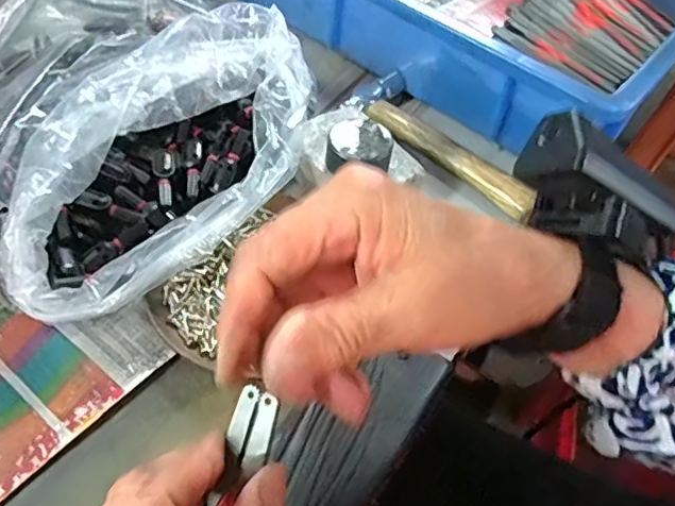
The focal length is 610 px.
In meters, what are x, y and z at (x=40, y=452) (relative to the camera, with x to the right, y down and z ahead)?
(-0.127, 0.084, 0.269)

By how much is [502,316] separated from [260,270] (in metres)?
0.084

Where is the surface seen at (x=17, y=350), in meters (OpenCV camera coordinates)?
(-0.155, 0.046, 0.299)

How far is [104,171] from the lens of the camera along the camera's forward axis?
1.126ft

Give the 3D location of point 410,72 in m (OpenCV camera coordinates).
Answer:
(0.054, -0.134, 0.446)

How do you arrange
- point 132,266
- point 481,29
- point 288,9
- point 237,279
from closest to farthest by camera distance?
1. point 237,279
2. point 132,266
3. point 288,9
4. point 481,29

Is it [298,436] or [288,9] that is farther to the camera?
[288,9]

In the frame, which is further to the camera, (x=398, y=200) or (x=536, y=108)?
(x=536, y=108)

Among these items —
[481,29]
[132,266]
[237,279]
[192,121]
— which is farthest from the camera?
[481,29]

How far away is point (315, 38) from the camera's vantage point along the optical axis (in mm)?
495

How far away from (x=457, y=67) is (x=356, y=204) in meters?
0.250

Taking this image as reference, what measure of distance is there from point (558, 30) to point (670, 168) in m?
1.246

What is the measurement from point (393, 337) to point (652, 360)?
0.124 metres

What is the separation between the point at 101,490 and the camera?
26.4 centimetres

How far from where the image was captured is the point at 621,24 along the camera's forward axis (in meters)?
0.500

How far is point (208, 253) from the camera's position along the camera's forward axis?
1.074ft

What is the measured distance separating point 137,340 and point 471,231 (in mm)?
180

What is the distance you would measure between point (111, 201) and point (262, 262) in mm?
173

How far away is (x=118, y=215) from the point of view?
0.335 meters

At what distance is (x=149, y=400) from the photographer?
0.289 metres

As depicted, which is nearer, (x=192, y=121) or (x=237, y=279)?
(x=237, y=279)

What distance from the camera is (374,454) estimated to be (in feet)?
0.911

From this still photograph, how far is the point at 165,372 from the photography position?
298 mm
